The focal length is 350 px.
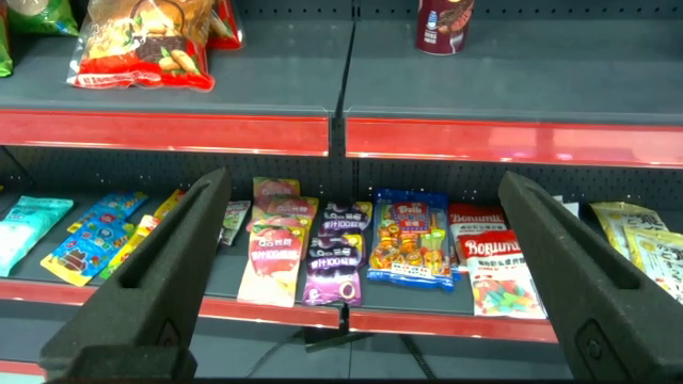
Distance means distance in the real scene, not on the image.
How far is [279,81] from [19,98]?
0.293 metres

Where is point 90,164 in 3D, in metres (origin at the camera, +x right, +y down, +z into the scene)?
(-0.626, -0.085, 0.852)

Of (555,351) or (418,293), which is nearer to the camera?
(418,293)

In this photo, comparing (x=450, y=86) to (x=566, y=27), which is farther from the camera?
(x=566, y=27)

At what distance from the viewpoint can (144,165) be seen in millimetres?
841

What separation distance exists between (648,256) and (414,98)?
2.092 feet

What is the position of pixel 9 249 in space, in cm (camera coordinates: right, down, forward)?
(-69.6, 10.2, 72.0)

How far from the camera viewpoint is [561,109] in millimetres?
352

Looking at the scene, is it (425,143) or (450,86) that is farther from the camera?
(450,86)

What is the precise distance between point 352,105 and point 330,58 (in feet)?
0.424

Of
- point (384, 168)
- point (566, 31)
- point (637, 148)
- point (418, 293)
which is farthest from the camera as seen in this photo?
point (384, 168)

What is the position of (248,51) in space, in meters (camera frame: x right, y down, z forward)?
(-0.136, -0.205, 0.486)

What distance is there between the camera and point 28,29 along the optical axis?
1.747ft

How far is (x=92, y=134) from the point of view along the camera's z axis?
0.387 metres

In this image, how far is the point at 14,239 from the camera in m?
0.739

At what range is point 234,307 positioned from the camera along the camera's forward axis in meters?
0.647

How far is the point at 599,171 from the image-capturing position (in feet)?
2.485

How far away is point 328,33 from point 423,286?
0.463 m

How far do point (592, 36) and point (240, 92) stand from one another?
48.8 cm

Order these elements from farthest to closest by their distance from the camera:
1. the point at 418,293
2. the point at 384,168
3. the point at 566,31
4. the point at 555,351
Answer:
the point at 555,351 → the point at 384,168 → the point at 418,293 → the point at 566,31

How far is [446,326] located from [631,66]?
467 millimetres

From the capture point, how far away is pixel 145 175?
2.821 ft

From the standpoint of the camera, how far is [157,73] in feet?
1.331
